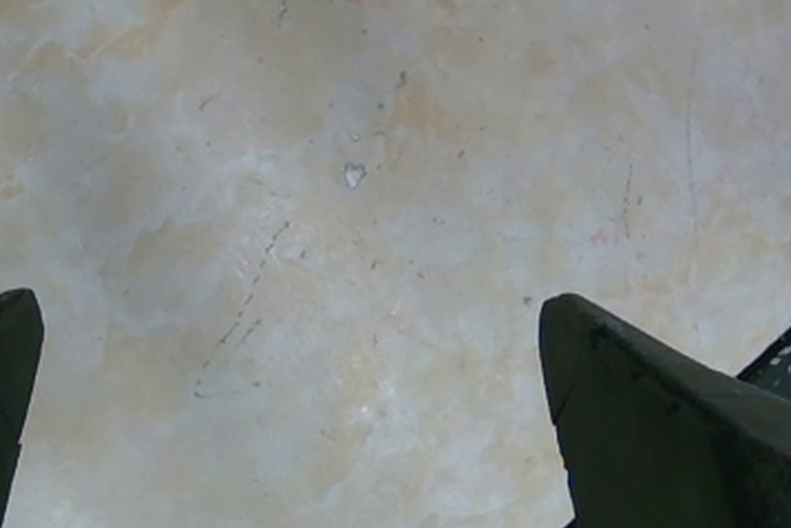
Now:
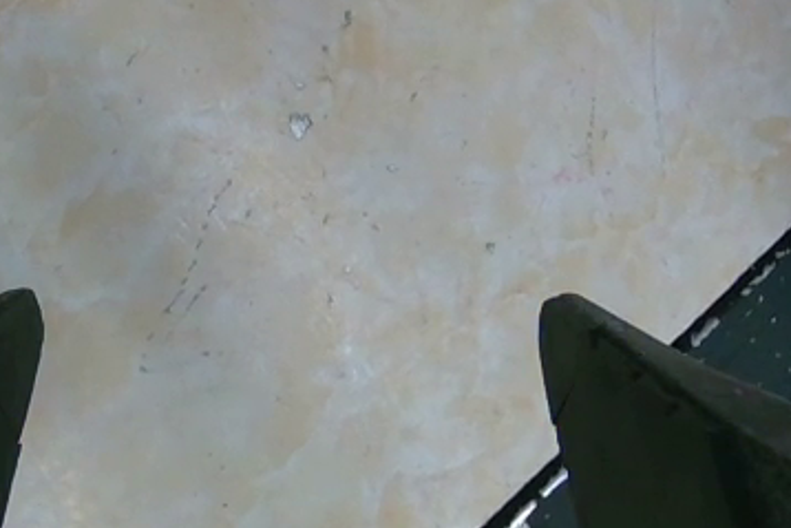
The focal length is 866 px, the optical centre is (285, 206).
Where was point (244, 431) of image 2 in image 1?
[288, 462]
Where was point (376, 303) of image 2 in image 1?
[418, 347]
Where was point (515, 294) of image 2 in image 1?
hidden
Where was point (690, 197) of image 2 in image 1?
[721, 266]
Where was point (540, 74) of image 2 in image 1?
[580, 139]
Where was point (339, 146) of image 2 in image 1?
[389, 197]
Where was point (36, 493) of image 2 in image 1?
[91, 506]
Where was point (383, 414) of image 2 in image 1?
[420, 455]
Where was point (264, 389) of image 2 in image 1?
[308, 422]
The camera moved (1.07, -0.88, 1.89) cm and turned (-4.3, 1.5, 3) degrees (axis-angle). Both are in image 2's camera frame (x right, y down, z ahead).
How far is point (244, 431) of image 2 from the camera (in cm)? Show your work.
Same point in image 1: (288, 462)
Lens distortion: small
With the camera's turn undone = (288, 462) rotated by (4.3, -1.5, -3) degrees = (277, 393)
Disparity in y = 393 - 431 = -38 px
Pixels from centre = 393 - 206 = 187 px
Depth = (focal length * move down - pixels from centre * move ahead) / disparity = (866 * (-0.88) - 187 * 1.89) / (-38) = (-762.08 - 353.43) / (-38) = -1115.51 / (-38) = 29.4 cm
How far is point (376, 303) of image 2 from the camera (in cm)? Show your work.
Same point in image 1: (418, 347)
Lens distortion: small
With the camera's turn undone = (418, 347) rotated by (4.3, -1.5, -3) degrees = (399, 274)
Disparity in y = 274 - 303 = -29 px
Pixels from centre = 274 - 206 = 68 px
Depth = (focal length * move down - pixels from centre * move ahead) / disparity = (866 * (-0.88) - 68 * 1.89) / (-29) = (-762.08 - 128.52) / (-29) = -890.6 / (-29) = 30.7 cm
